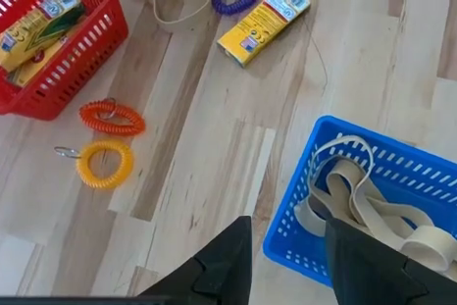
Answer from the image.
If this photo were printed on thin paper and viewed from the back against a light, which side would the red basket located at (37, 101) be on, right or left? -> Right.
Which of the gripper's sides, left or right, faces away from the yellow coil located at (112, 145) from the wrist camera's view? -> Right.
